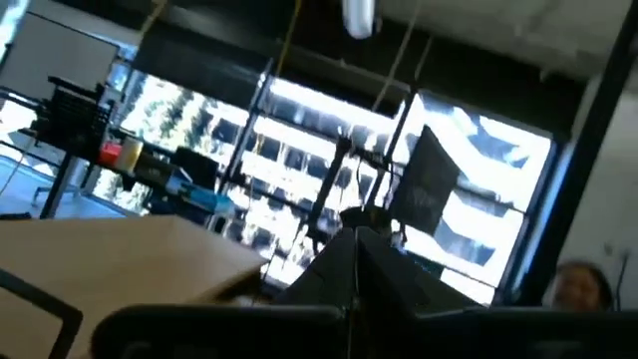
the surface at x=243, y=56 depth value	3.16 m.
the surface at x=211, y=213 depth value	2.03 m.
the surface at x=146, y=107 depth value	3.21 m.
the surface at x=325, y=263 depth value	0.08 m.
the surface at x=249, y=19 depth value	3.15 m.
